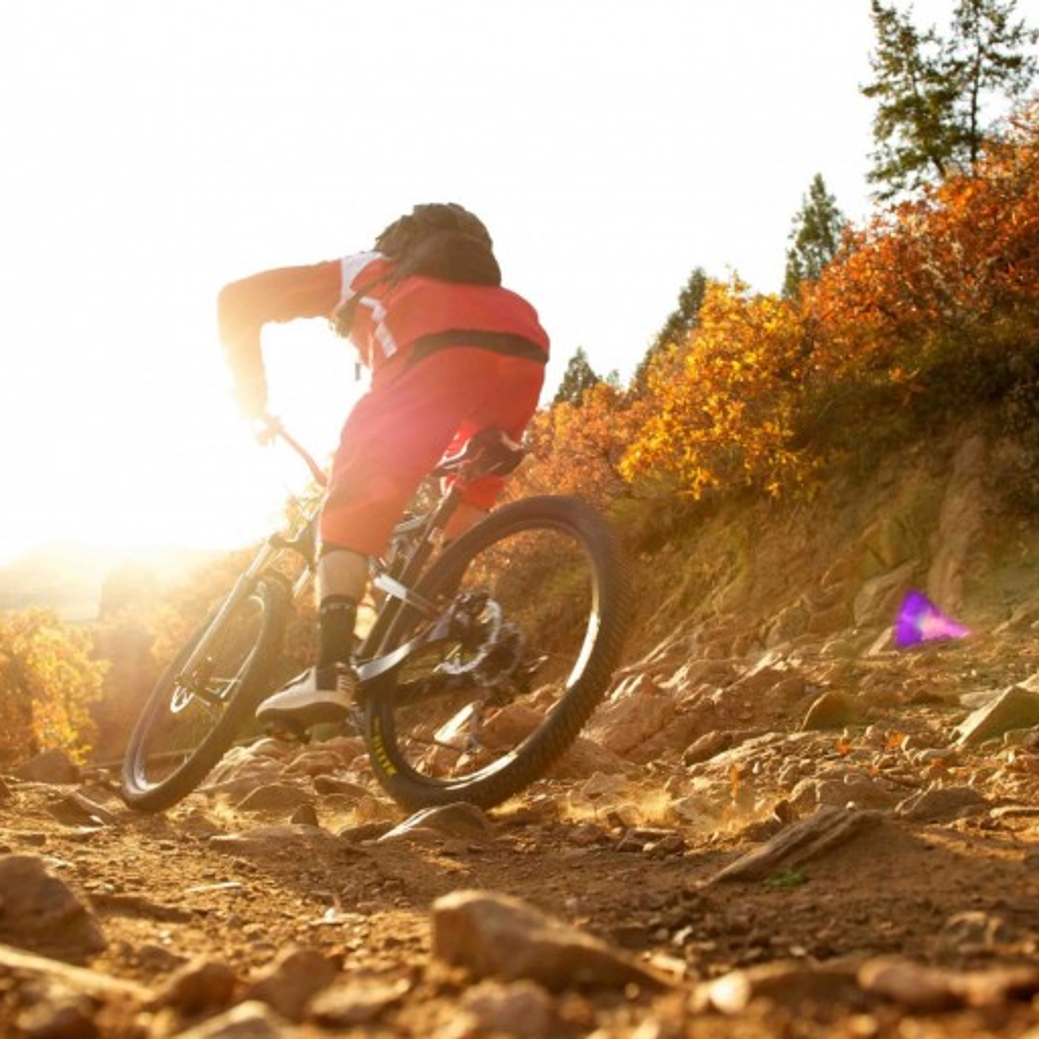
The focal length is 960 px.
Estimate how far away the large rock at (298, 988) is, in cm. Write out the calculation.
Opposite edges: (320, 951), (271, 1008)
Physical size ≈ 11.1 cm
Apparent size = √((320 - 271)² + (1008 - 951)²) = 75 px
Depth = focal length × physical size / apparent size = 960 × 11.1 / 75 = 142.1 cm
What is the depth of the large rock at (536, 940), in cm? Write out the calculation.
Opposite edges: (430, 939), (671, 983)
Physical size ≈ 34.6 cm
Apparent size = √((671 - 430)² + (983 - 939)²) = 245 px
Depth = focal length × physical size / apparent size = 960 × 34.6 / 245 = 135.6 cm
